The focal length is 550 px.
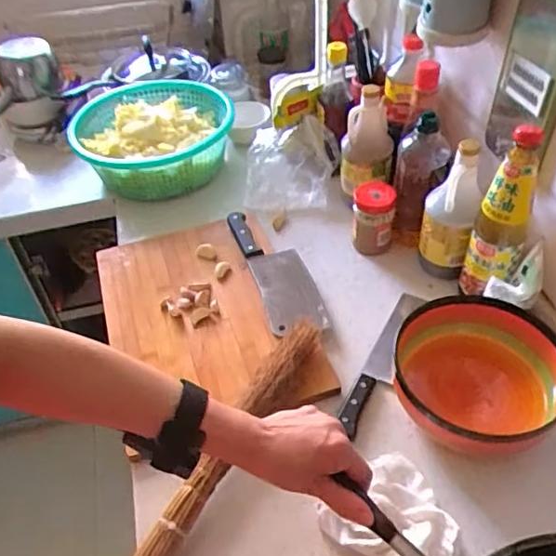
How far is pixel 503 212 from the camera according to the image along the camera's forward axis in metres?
0.70

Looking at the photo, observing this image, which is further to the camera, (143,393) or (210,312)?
(210,312)

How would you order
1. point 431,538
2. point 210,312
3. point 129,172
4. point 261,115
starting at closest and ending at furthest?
1. point 431,538
2. point 210,312
3. point 129,172
4. point 261,115

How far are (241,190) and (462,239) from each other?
1.430 feet

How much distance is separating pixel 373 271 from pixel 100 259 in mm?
446

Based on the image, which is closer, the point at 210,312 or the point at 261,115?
the point at 210,312

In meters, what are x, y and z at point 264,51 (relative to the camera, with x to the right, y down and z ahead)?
(-0.031, -0.519, 1.261)

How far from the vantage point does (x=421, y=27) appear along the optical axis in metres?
0.79

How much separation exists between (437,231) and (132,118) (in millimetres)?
608

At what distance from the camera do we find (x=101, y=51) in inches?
51.80

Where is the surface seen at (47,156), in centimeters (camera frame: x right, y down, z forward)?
(-50.6, -26.7, 120.8)

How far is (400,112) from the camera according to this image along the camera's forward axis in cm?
91.7

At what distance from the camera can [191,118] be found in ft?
3.67

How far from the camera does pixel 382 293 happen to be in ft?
2.80

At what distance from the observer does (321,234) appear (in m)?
0.96

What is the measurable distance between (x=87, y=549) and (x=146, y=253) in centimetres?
87.2

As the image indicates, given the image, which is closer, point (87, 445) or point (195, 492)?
point (195, 492)

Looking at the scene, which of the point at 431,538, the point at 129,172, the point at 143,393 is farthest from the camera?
the point at 129,172

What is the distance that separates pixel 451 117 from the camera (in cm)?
93.8

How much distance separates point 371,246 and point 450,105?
271 mm

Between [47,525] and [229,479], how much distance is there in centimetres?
98.1

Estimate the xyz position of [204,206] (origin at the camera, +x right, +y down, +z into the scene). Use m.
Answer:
(-0.142, -0.137, 1.059)

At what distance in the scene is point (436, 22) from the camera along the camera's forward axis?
76.1 centimetres
